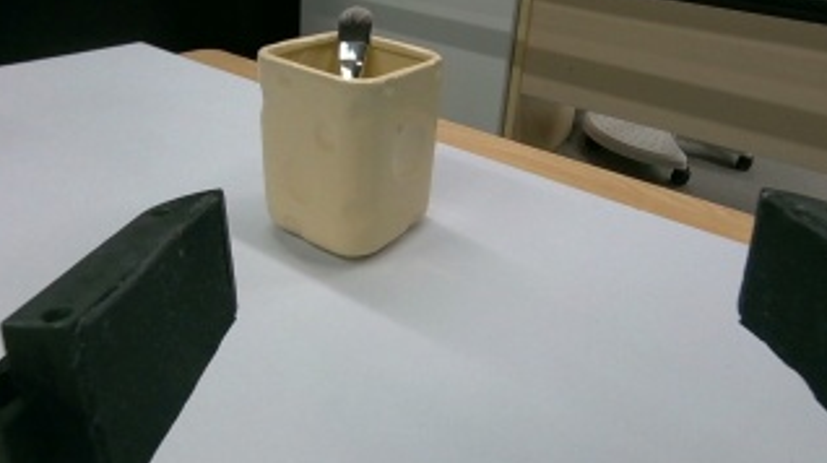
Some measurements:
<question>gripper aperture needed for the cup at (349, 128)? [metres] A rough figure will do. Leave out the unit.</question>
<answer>0.09</answer>
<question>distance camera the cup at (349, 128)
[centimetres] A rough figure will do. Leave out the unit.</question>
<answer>28</answer>
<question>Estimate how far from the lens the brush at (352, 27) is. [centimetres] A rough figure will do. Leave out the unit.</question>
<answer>34</answer>
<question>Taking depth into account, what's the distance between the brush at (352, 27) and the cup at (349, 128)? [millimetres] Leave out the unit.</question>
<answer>91</answer>
